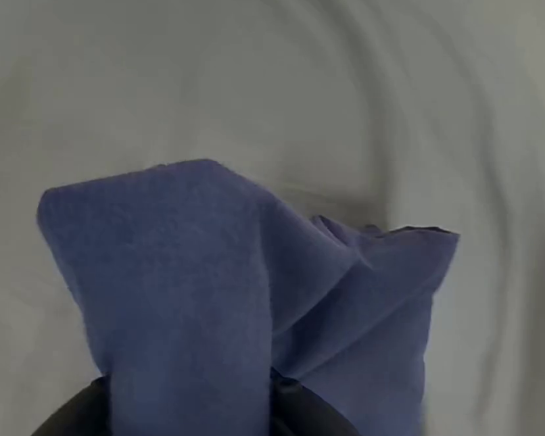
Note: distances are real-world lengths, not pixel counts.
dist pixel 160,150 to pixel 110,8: 12 cm
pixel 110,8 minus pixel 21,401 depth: 7 cm
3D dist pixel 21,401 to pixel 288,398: 16 cm
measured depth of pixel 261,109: 24 cm
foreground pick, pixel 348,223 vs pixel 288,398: pixel 288,398
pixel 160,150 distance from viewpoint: 21 cm
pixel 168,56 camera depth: 23 cm
